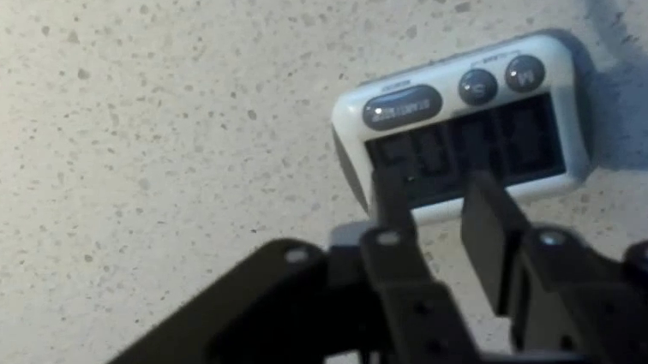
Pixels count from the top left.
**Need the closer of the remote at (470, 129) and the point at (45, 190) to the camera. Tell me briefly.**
The remote at (470, 129) is in front.

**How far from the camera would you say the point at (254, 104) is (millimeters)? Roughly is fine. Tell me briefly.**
The camera is 226 millimetres from the point at (254, 104).

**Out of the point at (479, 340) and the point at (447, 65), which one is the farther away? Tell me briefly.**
I think the point at (479, 340).

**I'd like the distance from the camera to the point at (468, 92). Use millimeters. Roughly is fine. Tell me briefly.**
200 millimetres or so.

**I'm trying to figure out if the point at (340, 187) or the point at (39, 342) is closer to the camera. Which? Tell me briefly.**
The point at (340, 187).

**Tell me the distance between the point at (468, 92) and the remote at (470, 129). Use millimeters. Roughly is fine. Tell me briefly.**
That's roughly 15 millimetres.

